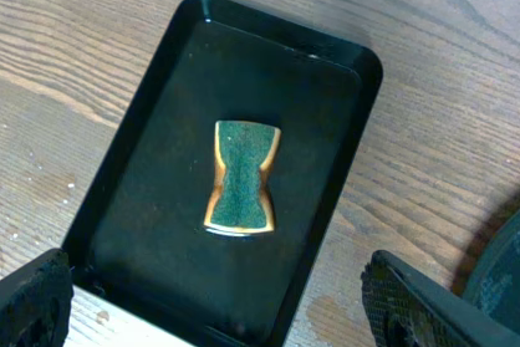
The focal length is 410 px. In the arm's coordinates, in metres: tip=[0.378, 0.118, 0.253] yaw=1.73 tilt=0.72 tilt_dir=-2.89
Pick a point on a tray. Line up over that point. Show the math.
Tray: at (243, 66)
Spot straight below the gripper: (238, 246)
Error right in the image: about 0.005 m
Error up in the image: about 0.164 m
Image right, in the arm's axes = (cos(yaw), sin(yaw)) = (cos(1.73), sin(1.73)) = (-0.159, 0.987)
Image up, in the arm's axes = (-sin(yaw), cos(yaw)) = (-0.987, -0.159)
Move = error right * image right + error up * image up = 0.005 * (-0.159, 0.987) + 0.164 * (-0.987, -0.159) = (-0.163, -0.021) m
Goal = tip + move = (0.378, 0.118) + (-0.163, -0.021) = (0.215, 0.097) m
Length of the move = sqrt((-0.163)^2 + (-0.021)^2) = 0.164 m
Lined up already (within 0.02 m)? 0.164 >= 0.02, so no
